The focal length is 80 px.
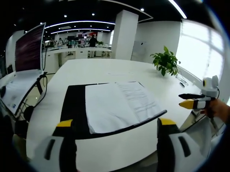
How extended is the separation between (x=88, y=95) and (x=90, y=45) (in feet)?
14.673

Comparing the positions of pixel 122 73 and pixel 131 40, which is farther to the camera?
pixel 131 40

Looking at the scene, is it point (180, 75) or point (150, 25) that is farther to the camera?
point (150, 25)

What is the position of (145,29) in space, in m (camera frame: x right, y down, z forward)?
(1.435, -2.752, 2.648)

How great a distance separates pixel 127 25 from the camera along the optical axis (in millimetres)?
2183

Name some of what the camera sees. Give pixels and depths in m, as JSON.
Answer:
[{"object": "folder", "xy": [75, 108], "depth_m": 0.276}]

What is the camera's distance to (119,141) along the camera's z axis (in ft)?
0.629

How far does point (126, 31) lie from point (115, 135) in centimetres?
310.3

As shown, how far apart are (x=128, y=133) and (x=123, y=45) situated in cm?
298.4

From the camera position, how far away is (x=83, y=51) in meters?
1.982

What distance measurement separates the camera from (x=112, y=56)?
2964 millimetres

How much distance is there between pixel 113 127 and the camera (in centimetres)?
23.1

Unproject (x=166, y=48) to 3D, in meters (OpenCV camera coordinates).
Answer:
(0.668, -0.496, 0.730)

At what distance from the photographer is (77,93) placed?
1.167ft

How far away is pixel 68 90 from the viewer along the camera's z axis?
35.9 cm

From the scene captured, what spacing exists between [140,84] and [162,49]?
260.4 cm

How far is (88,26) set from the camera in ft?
15.081

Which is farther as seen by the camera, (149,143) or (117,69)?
(117,69)
